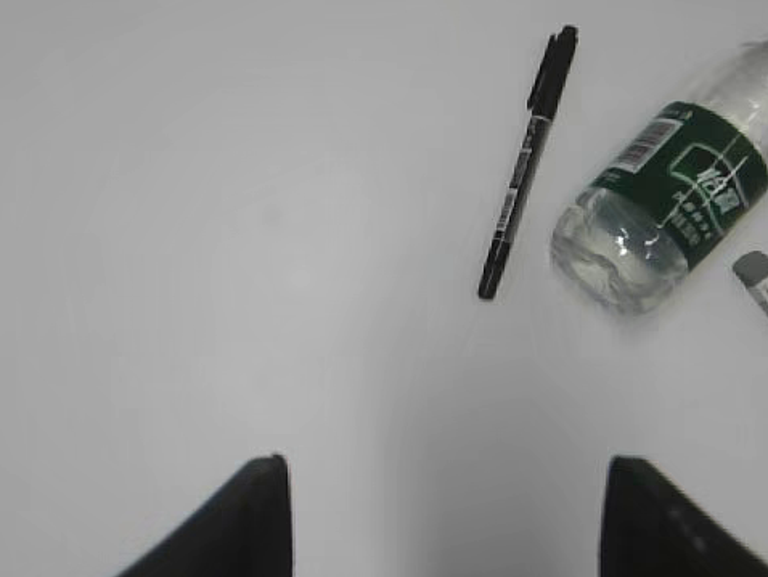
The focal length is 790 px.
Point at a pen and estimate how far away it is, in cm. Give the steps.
Pixel: (550, 81)
Edges: (479, 296), (568, 26)
Apparent span = sqrt((568 - 479)^2 + (296 - 26)^2) = 284 px
Real span: about 13.8 cm
Distance from the camera = focal length * real span / apparent span = 790 * 13.8 / 284 = 38.4 cm
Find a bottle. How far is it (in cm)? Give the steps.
Pixel: (696, 169)
Edges: (670, 107), (761, 195)
Apparent span = sqrt((761 - 670)^2 + (195 - 107)^2) = 127 px
Real span: about 5.4 cm
Distance from the camera = focal length * real span / apparent span = 790 * 5.4 / 127 = 33.6 cm
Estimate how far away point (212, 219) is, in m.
0.376
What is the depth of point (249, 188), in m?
0.378
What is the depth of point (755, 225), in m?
0.381
